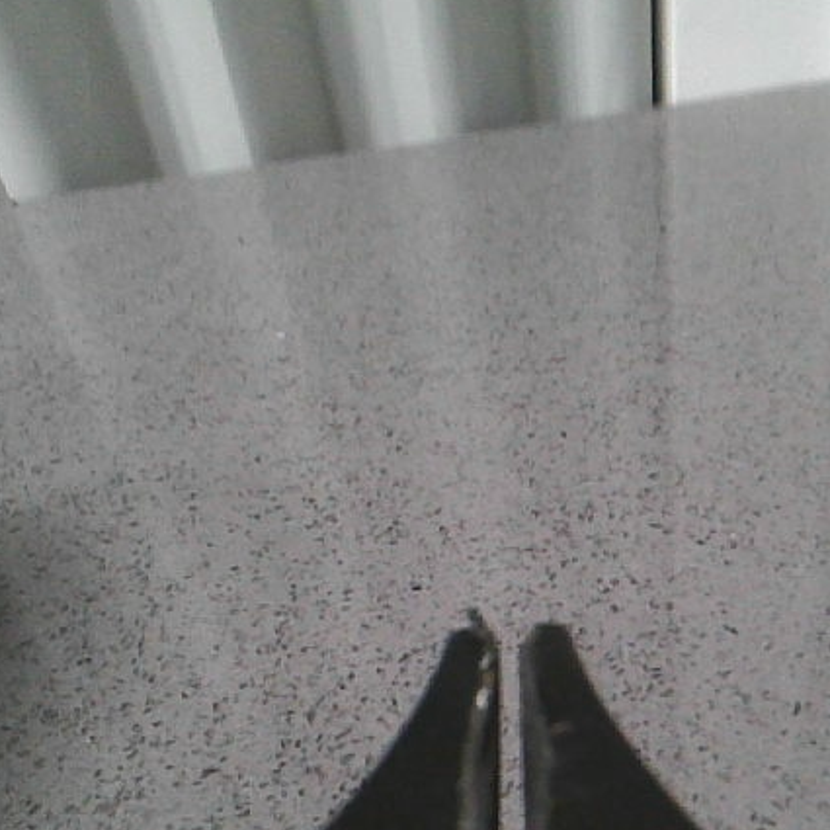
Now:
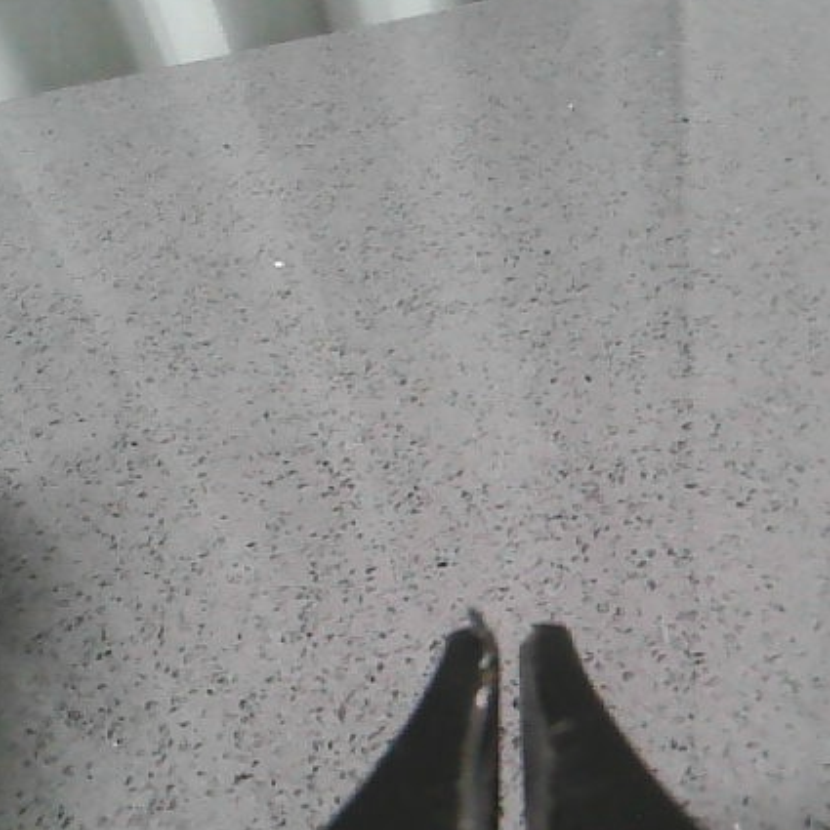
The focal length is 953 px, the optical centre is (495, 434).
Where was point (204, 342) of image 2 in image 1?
[204, 397]
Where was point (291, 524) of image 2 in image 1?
[275, 551]
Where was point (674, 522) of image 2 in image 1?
[638, 556]
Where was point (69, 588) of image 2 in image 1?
[55, 603]
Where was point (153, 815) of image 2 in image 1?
[119, 804]
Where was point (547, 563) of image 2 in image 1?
[517, 588]
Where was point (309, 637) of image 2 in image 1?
[284, 649]
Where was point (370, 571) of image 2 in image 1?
[347, 592]
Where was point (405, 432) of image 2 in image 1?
[388, 475]
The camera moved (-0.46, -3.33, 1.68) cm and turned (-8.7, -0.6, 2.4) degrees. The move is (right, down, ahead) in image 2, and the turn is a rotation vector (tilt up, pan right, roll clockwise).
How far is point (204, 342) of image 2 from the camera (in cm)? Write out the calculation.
Same point in image 1: (204, 397)
Lens distortion: small
With the camera's turn undone = (204, 397) rotated by (8.7, 0.6, -2.4) degrees = (206, 263)
Parallax in y = 263 - 342 = -79 px
Pixels from centre = 263 - 434 = -171 px
Depth = (focal length · move down - pixels from centre · move ahead) / parallax = (953 · (-3.33) - (-171) · 1.68) / (-79) = (-3173.49 - (-287.28)) / (-79) = -2886.21 / (-79) = 36.5 cm
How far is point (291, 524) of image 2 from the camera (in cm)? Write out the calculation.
Same point in image 1: (275, 551)
Lens distortion: small
With the camera's turn undone = (275, 551) rotated by (8.7, 0.6, -2.4) degrees = (289, 414)
Parallax in y = 414 - 524 = -110 px
Pixels from centre = 414 - 434 = -20 px
Depth = (focal length · move down - pixels from centre · move ahead) / parallax = (953 · (-3.33) - (-20) · 1.68) / (-110) = (-3173.49 - (-33.6)) / (-110) = -3139.89 / (-110) = 28.5 cm
